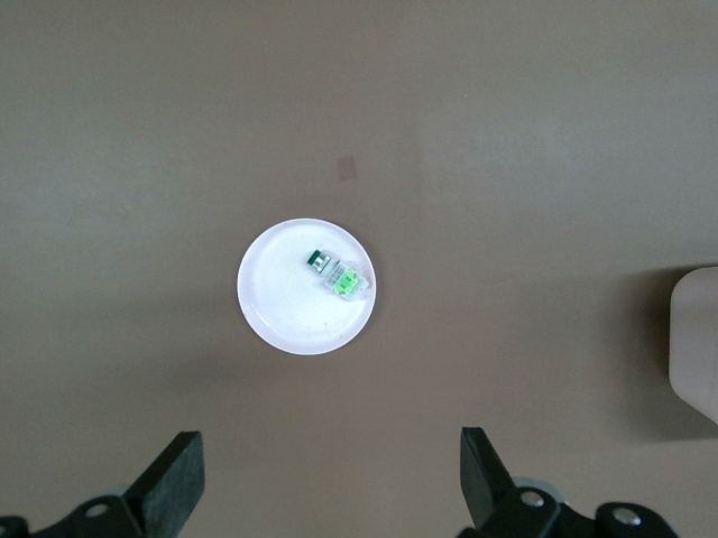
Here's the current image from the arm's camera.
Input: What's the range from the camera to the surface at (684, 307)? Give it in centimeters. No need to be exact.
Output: 55 cm.
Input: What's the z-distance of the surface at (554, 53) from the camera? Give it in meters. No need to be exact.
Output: 0.56 m.
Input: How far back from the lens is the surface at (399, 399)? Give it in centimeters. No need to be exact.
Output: 61 cm.
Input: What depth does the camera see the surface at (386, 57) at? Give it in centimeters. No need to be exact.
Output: 56 cm.
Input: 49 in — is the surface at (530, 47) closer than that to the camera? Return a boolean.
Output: True
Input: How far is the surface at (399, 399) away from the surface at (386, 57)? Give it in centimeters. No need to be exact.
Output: 46 cm.
